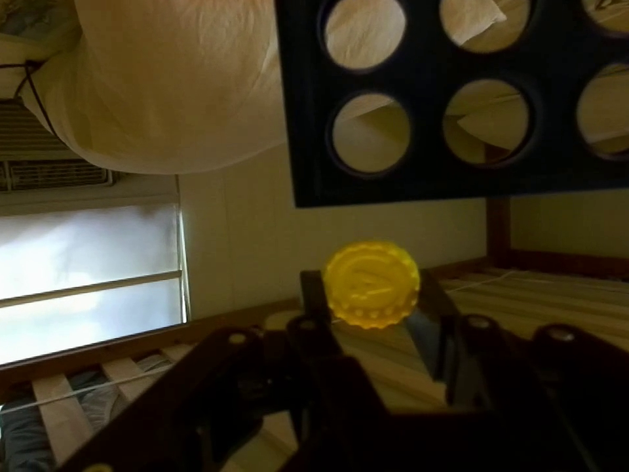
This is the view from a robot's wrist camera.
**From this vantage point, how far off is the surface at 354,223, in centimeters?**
Somewhere near 157.3 cm.

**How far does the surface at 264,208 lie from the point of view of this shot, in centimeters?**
It's 138.5 cm away.

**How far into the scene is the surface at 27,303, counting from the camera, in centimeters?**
Depth: 106.1 cm.

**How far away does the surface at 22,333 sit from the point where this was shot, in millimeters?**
Roughly 1062 mm.

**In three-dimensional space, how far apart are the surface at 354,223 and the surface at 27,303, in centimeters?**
About 95.8 cm apart.

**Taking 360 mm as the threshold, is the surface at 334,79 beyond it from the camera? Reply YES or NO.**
NO

